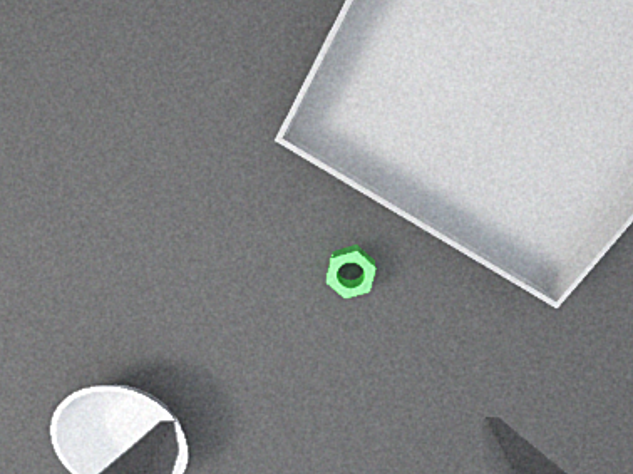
In the wrist camera image, what side-to-side and up-down translation aligns the tool tip with the tray near 543,41, in m? A rough figure will do.
Move 0.11 metres right and 0.10 metres up.
How far is the bowl near 108,427 beyond where the jaws currently end, along the gripper axis, in m? A rough figure will do.
0.18 metres more.
For this frame, decide whether the end effector is aligned with the nut near 357,283 to within 0.018 metres.
No
On which side, left or right, of the fingers is the bowl near 108,427?
My answer: left.
Operator question: how far should I jog the arm left/right and up/down to center on the spot at 72,181, in m? A rough figure will do.
Move 0.15 metres left and 0.02 metres up.
How big is the sideways gap from the hand to the spot at 126,431, and which way, in m? A rough figure will do.
Best guess: 0.14 metres left.
how far forward along the gripper's axis is the nut near 357,283 relative to the finger tips
(in m) A rough figure will do.
Estimated 0.17 metres.
How much further along its pointing direction must the tool tip go to reach the level of the tray near 543,41, in m? A rough figure will do.
0.17 metres forward.
